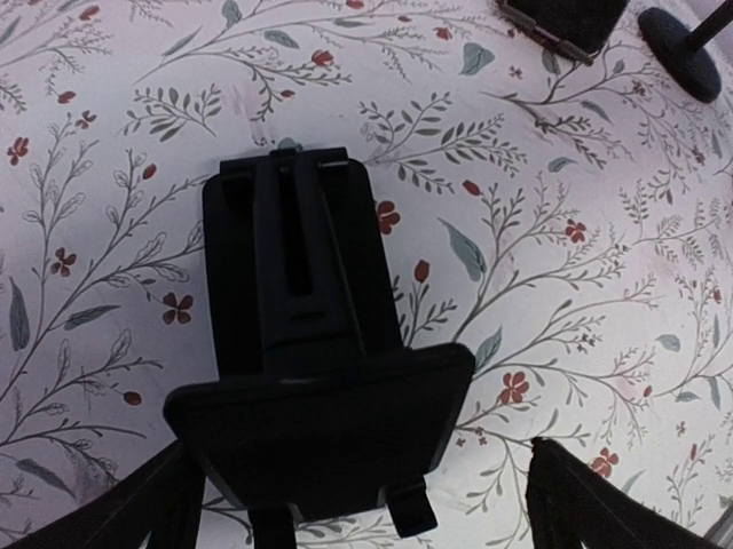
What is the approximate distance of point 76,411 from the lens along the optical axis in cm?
12.7

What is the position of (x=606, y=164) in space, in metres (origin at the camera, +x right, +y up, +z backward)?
(0.147, 0.063, -0.198)

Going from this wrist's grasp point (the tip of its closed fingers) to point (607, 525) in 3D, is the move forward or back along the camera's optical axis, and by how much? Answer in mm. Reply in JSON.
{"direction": "back", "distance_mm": 40}

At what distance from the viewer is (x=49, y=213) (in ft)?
0.468

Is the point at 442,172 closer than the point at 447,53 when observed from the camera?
Yes

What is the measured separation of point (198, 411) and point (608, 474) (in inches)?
7.78

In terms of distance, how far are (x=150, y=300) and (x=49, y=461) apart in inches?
3.59

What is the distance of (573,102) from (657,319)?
0.142m

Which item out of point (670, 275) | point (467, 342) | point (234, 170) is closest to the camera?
point (234, 170)

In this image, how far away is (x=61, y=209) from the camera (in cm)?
14.4

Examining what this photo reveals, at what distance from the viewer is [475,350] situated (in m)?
0.160

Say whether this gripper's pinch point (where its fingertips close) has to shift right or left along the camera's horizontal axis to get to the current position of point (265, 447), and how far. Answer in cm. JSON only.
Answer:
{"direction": "left", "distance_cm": 2.3}

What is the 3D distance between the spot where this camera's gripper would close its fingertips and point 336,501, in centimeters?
3.7

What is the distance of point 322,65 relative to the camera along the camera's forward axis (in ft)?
0.596

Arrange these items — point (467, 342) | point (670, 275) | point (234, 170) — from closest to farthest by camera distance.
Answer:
point (234, 170) < point (467, 342) < point (670, 275)

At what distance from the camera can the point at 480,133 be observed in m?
0.186

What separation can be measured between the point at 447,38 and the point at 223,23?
13.0cm

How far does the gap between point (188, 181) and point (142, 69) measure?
0.080m

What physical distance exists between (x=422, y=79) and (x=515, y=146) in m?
0.061

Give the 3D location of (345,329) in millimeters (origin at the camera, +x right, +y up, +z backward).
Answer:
(-4, -15, -97)

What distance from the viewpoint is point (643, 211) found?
0.196m

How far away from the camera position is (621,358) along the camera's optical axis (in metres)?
0.171

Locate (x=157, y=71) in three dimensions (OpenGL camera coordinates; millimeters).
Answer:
(-108, 104, -167)

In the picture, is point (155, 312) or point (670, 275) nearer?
point (155, 312)

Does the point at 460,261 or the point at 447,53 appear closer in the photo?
the point at 460,261

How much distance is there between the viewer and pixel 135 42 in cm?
17.0

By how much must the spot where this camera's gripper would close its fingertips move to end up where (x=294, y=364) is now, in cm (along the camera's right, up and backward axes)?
(-1.7, 2.9, 0.2)
